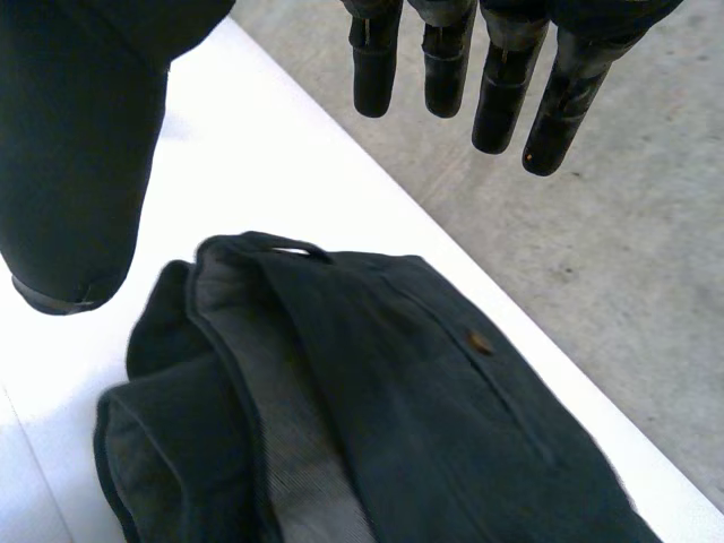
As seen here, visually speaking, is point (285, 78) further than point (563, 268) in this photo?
Yes

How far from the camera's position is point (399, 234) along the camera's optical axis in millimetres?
506

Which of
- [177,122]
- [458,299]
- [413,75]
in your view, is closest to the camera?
[458,299]

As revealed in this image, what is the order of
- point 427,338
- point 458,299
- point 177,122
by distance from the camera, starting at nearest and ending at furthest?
point 427,338, point 458,299, point 177,122

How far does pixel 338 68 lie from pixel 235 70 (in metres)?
0.186

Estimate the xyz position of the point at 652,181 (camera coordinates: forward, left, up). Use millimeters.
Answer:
(499, -333, 98)

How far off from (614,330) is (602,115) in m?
0.256

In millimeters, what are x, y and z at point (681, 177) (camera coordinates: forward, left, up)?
(485, -356, 100)

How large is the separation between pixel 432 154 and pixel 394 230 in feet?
0.634

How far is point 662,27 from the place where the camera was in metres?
0.482

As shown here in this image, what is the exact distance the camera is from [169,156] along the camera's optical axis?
1.090 ft

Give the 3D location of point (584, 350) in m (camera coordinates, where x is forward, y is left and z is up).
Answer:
(0.553, -0.282, -0.103)

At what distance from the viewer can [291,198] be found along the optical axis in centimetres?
40.2

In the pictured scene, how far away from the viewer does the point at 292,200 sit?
399 millimetres

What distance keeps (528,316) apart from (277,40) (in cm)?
62.1

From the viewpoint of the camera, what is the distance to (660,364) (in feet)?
1.675

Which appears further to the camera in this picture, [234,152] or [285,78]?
[285,78]

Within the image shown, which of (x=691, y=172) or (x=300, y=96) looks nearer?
(x=691, y=172)

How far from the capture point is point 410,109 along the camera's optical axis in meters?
0.654

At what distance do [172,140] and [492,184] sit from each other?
1.346 feet

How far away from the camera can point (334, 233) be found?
1.321 feet

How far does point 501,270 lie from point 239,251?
50.1 cm

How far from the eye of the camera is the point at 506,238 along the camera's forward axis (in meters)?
0.594
